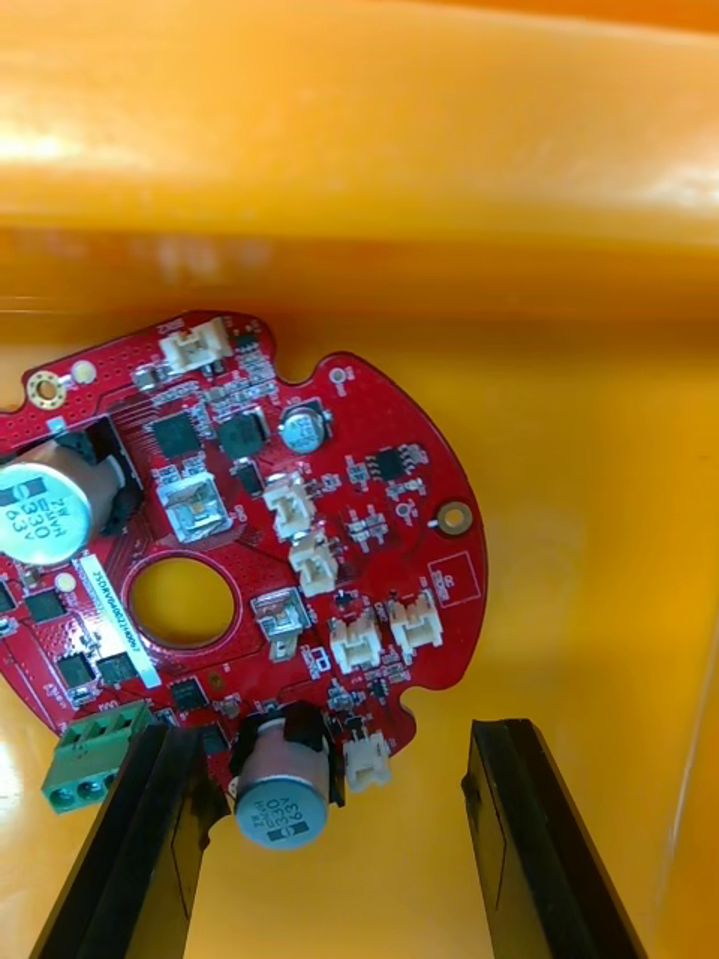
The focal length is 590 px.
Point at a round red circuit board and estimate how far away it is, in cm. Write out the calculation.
Pixel: (223, 555)
Endpoints: (244, 316), (244, 830)
Span in pixels = 830 - 316 = 514 px
Real span ≈ 8.3 cm
Depth = focal length * real span / span in pixels = 590 * 8.3 / 514 = 9.5 cm
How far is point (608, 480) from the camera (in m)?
0.121
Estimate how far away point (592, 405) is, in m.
0.116
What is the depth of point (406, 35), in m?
0.037
